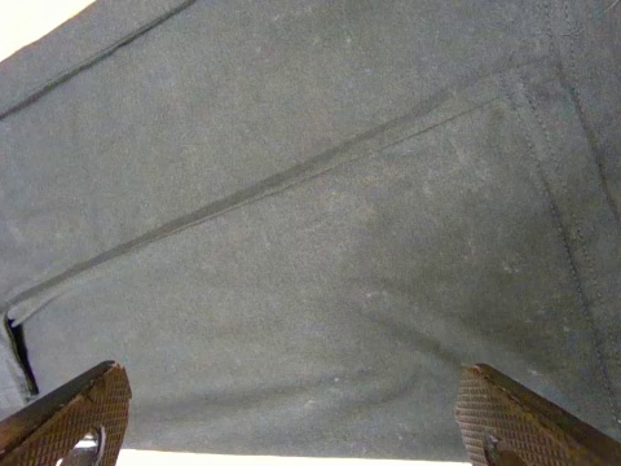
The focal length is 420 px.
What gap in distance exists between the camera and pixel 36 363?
348 mm

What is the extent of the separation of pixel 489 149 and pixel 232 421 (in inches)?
8.80

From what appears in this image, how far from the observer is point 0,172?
0.310m

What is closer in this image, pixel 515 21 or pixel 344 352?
pixel 515 21

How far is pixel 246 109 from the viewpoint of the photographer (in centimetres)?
21.8

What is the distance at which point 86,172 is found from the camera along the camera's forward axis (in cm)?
27.4

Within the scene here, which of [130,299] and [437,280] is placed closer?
[437,280]

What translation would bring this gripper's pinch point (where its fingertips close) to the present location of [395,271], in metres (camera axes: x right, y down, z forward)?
(0.045, -0.016, 0.112)

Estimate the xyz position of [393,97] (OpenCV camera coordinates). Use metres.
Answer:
(0.037, -0.060, 0.188)

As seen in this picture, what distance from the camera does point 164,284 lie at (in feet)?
0.881

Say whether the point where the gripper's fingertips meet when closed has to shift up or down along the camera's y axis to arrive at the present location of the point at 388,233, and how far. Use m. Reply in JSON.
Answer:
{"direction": "up", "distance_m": 0.034}

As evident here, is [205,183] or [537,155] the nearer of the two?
[537,155]

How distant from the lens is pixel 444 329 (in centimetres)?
20.4

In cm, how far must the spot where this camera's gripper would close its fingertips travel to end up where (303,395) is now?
16.2

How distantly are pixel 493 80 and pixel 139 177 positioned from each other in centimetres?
20.2

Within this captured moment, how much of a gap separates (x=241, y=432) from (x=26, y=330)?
0.701ft

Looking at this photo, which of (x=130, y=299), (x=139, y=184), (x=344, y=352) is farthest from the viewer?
(x=130, y=299)

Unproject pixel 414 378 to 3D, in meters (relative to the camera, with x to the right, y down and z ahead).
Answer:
(0.053, 0.074, 0.215)

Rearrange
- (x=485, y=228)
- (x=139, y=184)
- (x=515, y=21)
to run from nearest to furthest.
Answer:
(x=515, y=21), (x=485, y=228), (x=139, y=184)

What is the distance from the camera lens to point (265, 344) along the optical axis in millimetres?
247

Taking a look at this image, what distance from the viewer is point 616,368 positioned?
179mm

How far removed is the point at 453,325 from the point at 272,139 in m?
0.128

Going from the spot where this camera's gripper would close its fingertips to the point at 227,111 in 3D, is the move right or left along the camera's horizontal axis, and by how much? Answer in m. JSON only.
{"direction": "left", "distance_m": 0.040}

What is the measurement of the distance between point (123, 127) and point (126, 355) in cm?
16.2

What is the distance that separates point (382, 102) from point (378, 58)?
1.9 cm

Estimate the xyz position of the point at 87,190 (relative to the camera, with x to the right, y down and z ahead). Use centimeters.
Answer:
(-15.2, -2.9, 27.8)

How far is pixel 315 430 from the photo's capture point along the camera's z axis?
24.8 cm
